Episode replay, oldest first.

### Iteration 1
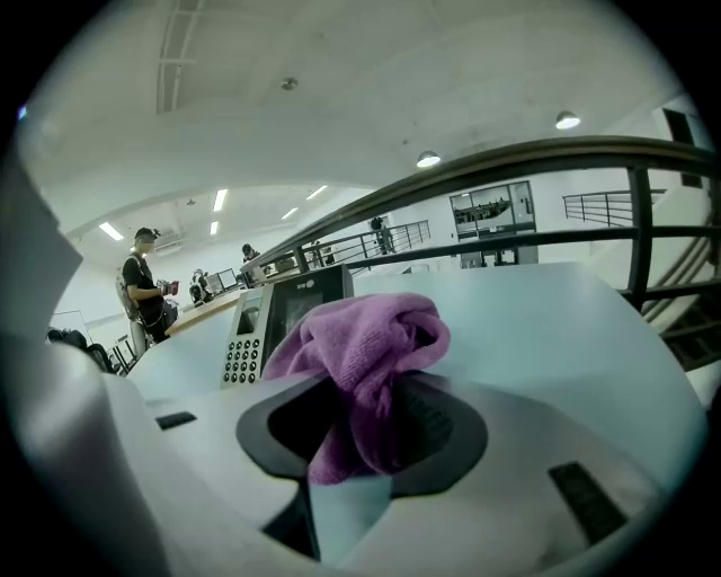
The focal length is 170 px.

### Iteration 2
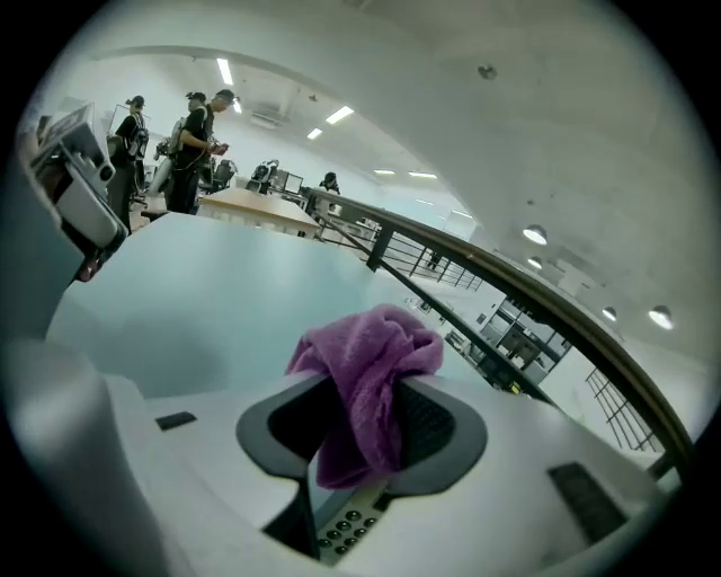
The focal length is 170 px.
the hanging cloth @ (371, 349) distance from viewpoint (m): 0.1
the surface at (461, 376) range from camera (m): 0.3
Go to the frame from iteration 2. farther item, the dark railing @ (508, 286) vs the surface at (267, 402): dark railing @ (508, 286)
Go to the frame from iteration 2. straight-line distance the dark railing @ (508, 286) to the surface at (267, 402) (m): 0.6
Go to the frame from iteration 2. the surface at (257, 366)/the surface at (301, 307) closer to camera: surface at (257, 366)
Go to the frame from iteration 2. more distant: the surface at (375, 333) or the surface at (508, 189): surface at (508, 189)
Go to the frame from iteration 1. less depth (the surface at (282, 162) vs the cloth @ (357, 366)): cloth @ (357, 366)
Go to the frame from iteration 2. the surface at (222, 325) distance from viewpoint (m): 0.2
